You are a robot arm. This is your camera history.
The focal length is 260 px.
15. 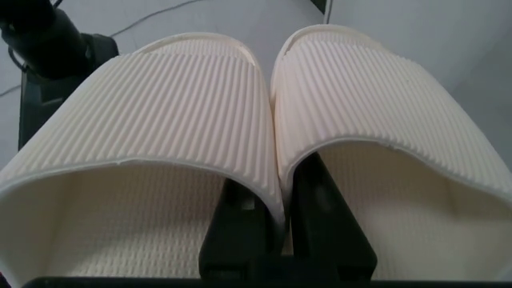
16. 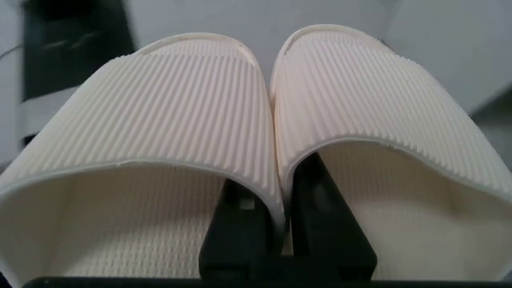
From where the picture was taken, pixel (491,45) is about 0.356 m away.
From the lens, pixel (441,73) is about 0.439 m away.
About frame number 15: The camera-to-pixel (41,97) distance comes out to 0.391 m.
